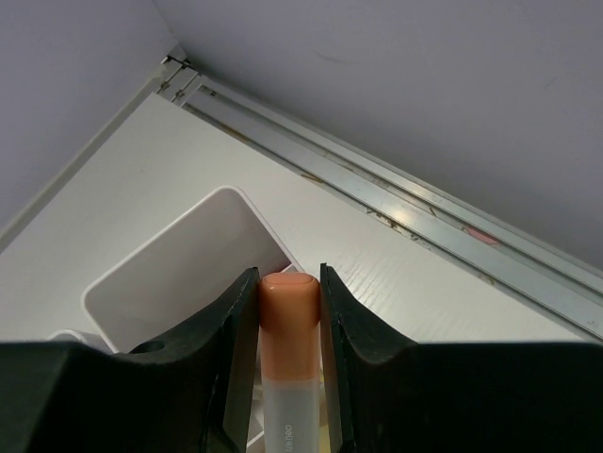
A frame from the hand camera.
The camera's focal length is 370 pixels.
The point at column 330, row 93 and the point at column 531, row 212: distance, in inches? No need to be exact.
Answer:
Somewhere around 7 in.
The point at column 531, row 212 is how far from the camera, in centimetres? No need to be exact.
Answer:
28 cm or so.
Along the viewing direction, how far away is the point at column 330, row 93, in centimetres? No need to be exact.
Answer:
I'd estimate 33 cm.
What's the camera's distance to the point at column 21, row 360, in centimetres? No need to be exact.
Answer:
The point at column 21, row 360 sits about 3 cm away.
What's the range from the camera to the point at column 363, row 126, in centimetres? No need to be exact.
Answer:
Roughly 33 cm from the viewpoint.
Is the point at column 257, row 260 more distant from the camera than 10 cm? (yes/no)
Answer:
Yes
